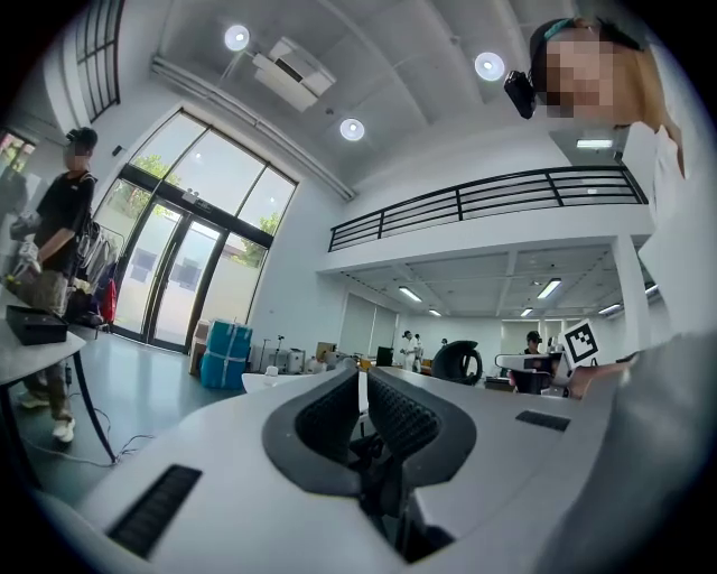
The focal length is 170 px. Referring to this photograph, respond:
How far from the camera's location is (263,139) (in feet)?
9.185

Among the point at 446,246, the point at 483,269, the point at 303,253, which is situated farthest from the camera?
the point at 303,253

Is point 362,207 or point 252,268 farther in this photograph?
point 362,207

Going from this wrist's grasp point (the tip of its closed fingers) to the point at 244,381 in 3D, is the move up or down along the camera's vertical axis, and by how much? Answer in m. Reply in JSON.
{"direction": "down", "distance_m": 0.476}

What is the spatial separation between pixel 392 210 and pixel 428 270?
1440 millimetres

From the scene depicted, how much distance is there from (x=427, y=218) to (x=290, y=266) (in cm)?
292.8

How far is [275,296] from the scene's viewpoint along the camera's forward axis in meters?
3.310

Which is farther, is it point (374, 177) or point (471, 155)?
point (374, 177)

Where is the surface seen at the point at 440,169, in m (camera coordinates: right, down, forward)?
(1.585, -2.271, 2.759)

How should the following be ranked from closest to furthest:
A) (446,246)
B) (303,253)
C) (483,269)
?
(446,246), (483,269), (303,253)

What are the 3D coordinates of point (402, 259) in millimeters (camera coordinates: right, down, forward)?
(668, -406, 2580)

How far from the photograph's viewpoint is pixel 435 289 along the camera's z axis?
14.065ft

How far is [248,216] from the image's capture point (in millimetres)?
3035

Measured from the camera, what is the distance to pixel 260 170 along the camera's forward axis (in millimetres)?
3131

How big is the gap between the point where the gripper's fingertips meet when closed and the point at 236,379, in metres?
2.663

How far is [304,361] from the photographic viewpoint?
3601 millimetres

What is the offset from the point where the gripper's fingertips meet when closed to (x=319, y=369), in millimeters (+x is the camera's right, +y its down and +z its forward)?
(-810, 1630, 3035)

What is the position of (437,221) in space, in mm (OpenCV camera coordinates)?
(1276, -1057, 2552)

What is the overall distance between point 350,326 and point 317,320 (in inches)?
47.07

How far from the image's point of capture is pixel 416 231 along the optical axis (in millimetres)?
2464

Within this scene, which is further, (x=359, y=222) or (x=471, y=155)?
(x=359, y=222)

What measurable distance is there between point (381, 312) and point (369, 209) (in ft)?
11.813

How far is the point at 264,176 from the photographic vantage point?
10.644 ft

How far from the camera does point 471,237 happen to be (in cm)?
190.7

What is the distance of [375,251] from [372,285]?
2.256 meters

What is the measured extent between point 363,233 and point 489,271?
268.3 centimetres

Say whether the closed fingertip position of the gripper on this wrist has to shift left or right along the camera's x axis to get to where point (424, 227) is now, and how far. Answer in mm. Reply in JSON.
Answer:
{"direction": "right", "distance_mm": 1081}
